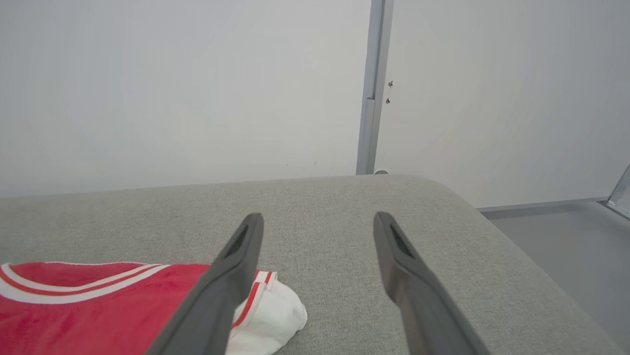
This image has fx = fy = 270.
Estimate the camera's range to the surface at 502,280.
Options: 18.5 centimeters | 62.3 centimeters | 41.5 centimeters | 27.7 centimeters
27.7 centimeters
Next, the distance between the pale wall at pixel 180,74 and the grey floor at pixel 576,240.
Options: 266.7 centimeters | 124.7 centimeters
124.7 centimeters
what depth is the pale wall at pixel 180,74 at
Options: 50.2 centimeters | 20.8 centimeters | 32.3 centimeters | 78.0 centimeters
50.2 centimeters
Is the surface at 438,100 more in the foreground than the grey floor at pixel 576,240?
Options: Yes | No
Yes
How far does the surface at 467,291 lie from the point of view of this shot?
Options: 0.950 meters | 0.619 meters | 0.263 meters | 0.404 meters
0.263 meters
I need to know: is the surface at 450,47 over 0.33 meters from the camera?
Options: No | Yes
Yes
